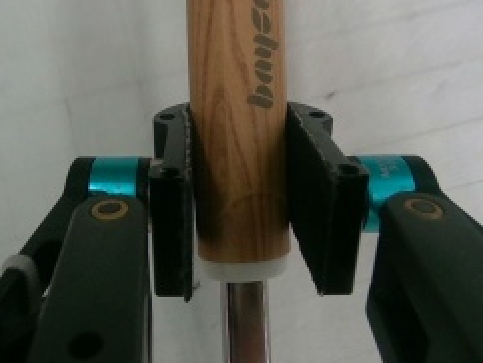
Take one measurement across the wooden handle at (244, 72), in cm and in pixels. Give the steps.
Physical span ~ 2.0 cm
Edges: (191, 74), (283, 71)
Span in pixels = sqrt((283 - 191)**2 + (74 - 71)**2) = 92 px
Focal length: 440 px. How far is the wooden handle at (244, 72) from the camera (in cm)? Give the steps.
Depth = focal length * physical span / span in pixels = 440 * 2.0 / 92 = 9.6 cm
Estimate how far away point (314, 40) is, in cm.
14.8
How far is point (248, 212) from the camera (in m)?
0.09
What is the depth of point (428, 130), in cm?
14.3
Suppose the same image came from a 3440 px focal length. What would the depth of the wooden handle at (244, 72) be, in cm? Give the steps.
Depth = focal length * physical span / span in pixels = 3440 * 2.0 / 92 = 74.8 cm
